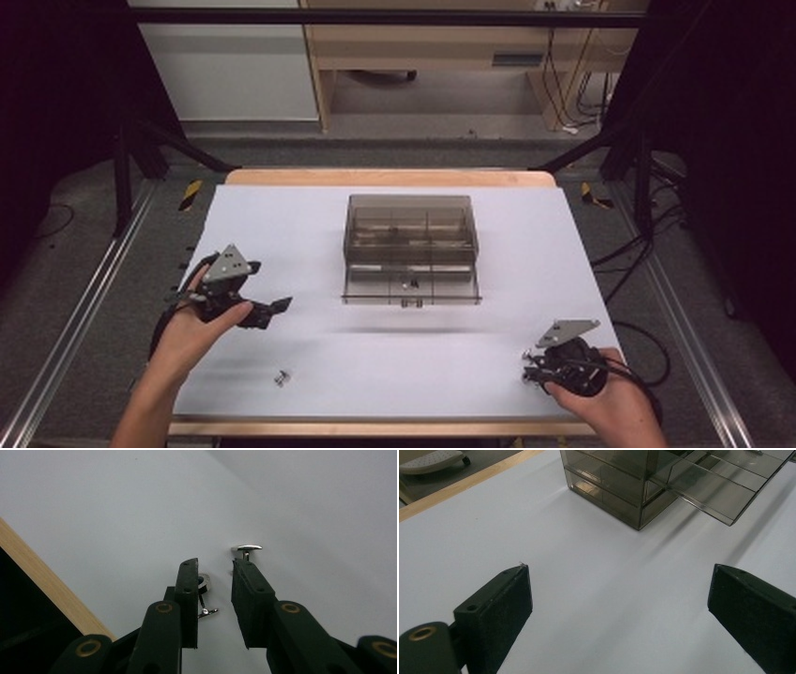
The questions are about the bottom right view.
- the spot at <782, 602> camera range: 6.4 centimeters.
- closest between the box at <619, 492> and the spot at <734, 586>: The spot at <734, 586>.
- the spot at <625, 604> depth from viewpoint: 19.5 centimeters.
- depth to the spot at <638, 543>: 23.5 centimeters.
